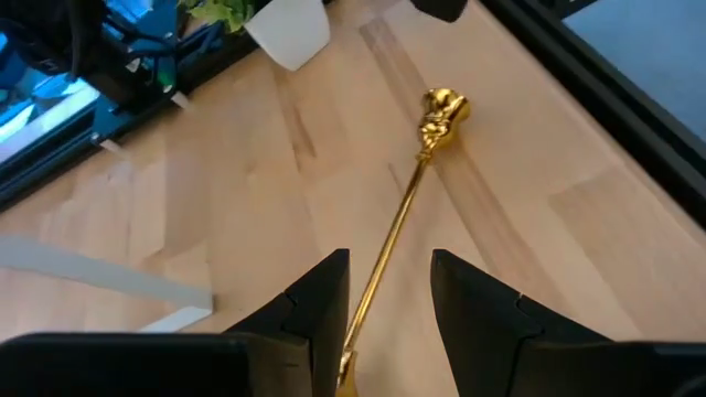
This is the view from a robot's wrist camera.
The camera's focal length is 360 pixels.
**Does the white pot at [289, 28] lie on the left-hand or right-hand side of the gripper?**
left

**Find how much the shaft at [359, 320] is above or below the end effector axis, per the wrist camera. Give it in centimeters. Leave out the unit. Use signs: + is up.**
-6.6

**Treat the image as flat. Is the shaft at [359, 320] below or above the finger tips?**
below

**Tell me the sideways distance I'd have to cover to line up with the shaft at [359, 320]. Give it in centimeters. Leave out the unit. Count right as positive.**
-0.9

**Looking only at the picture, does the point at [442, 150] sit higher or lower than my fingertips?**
higher

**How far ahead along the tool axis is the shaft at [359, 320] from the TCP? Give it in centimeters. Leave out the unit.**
5.7

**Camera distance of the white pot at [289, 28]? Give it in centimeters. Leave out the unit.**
30.9

